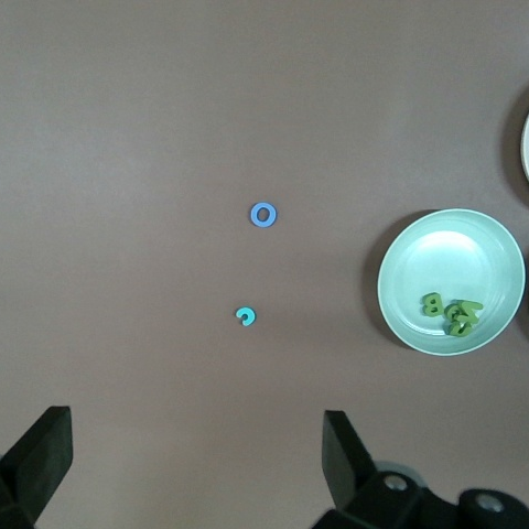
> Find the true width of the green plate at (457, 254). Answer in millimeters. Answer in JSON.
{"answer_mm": 198}
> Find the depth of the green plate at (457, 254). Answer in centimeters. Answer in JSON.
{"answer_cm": 58.1}
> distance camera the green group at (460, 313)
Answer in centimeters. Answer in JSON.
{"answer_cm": 58.2}
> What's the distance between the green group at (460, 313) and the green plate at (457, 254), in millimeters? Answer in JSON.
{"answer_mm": 82}
